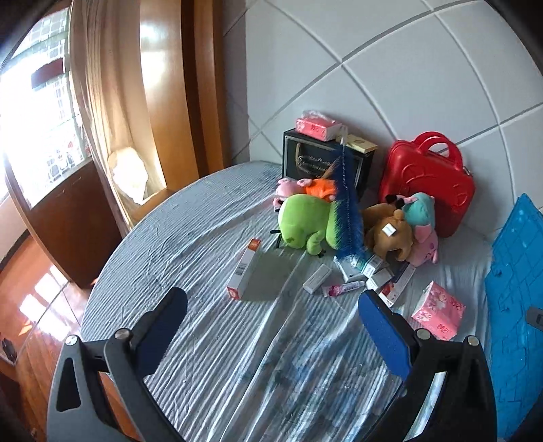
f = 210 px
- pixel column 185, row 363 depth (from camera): 11.3 inches.
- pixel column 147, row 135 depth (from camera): 44.6 inches.
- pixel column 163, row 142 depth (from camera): 33.2 inches.
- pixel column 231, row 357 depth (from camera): 12.0 inches.
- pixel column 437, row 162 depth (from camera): 15.7 inches.
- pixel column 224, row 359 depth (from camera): 11.9 inches.
